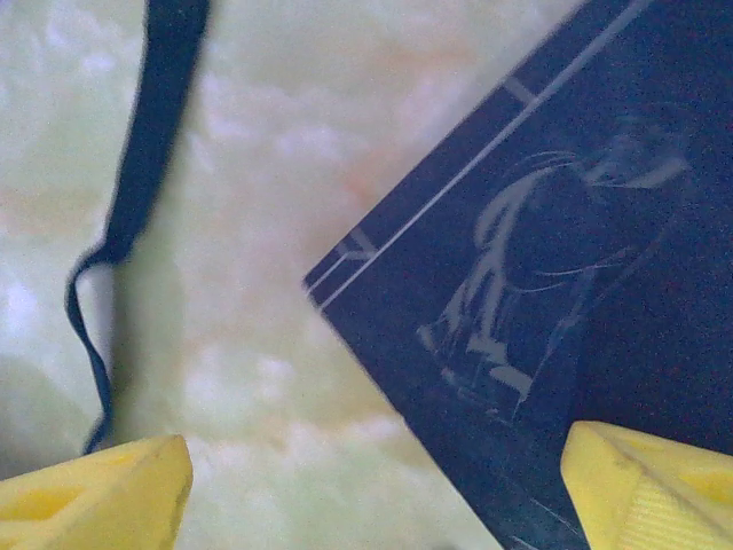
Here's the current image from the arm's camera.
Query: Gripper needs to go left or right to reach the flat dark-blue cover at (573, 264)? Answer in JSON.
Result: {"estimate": "right"}
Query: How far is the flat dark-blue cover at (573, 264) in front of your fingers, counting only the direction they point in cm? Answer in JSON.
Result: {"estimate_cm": 2.1}
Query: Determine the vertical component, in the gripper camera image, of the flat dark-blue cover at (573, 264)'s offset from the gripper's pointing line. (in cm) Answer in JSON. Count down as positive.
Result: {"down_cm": -3.3}
